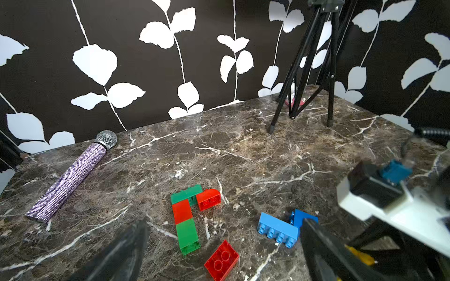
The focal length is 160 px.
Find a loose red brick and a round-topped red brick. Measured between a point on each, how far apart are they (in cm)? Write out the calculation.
Loose red brick: at (222, 259), depth ≈ 24.8 cm
Round-topped red brick: at (209, 199), depth ≈ 31.3 cm
Offset across the image ≈ 7.0 cm
Depth offset = 31.3 - 24.8 = 6.5 cm
Distance = sqrt(offset across the image^2 + depth offset^2) = sqrt(7.0^2 + 6.5^2) = 9.6 cm
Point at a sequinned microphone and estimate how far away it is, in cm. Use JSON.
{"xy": [70, 177], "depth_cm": 35.4}
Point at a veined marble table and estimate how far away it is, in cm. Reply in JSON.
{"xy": [243, 150], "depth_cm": 45.4}
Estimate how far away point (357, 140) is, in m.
0.471
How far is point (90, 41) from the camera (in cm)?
40.5
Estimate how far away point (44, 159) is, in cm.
44.6
